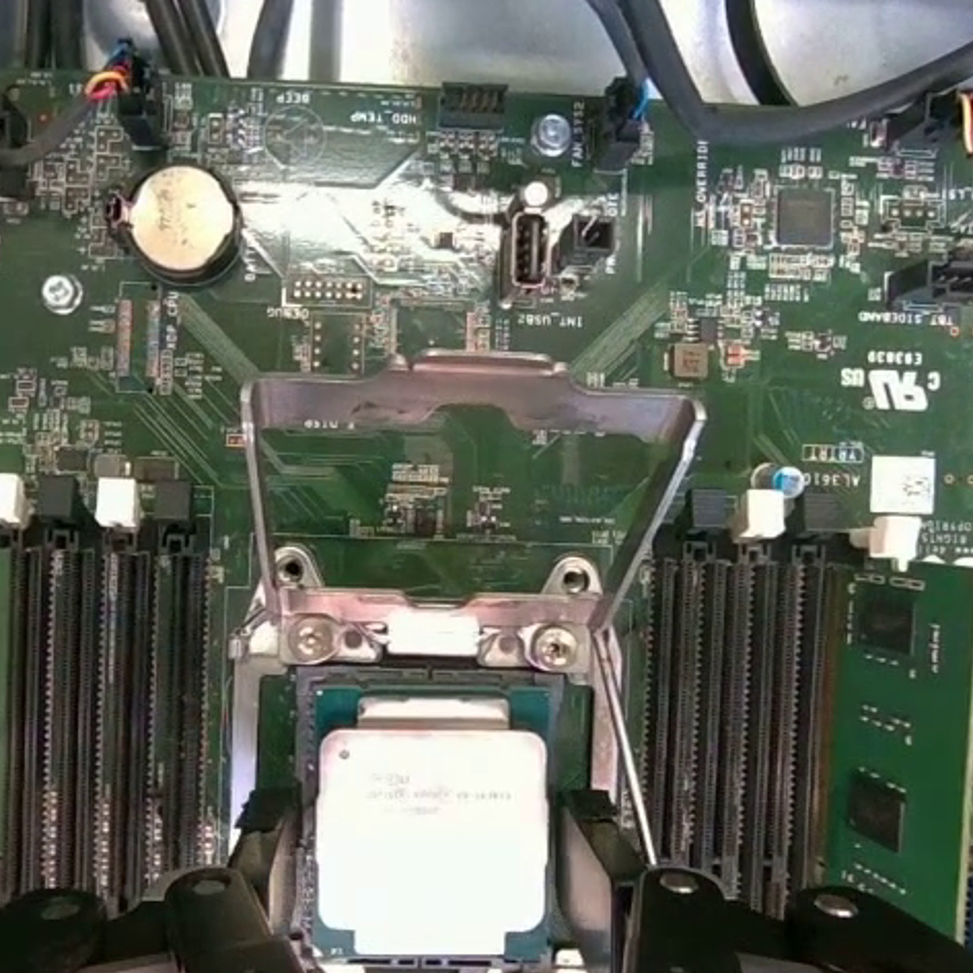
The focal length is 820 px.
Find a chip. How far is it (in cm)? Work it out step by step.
Pixel: (803, 206)
Opposite edges: (776, 218), (832, 218)
Size in the image = 832 - 776 = 56 px
Physical size ≈ 1.1 cm
Distance = focal length · physical size / size in the image = 820 · 1.1 / 56 = 16.1 cm
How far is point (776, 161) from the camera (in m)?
0.162
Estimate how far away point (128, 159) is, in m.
0.159
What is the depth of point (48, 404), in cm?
15.9
